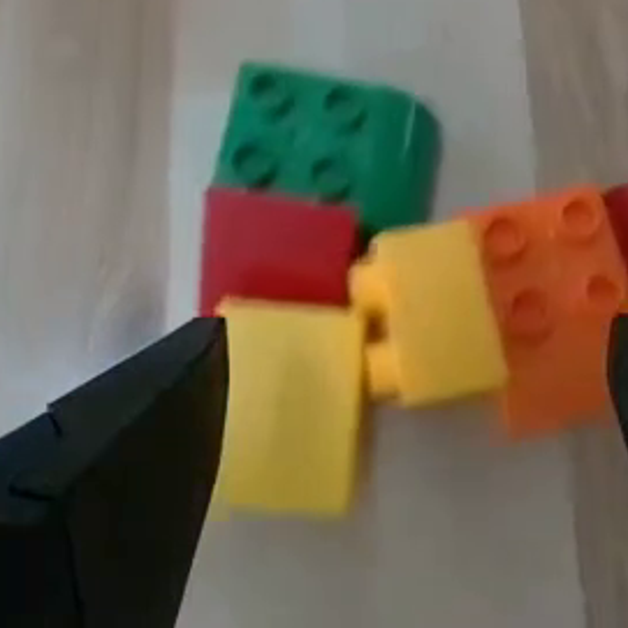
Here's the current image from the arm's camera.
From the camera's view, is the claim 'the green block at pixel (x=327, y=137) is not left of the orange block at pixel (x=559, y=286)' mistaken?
yes
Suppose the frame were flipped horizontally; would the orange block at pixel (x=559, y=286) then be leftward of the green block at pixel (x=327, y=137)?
yes
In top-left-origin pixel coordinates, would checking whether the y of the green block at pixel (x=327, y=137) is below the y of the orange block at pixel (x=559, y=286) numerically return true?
yes
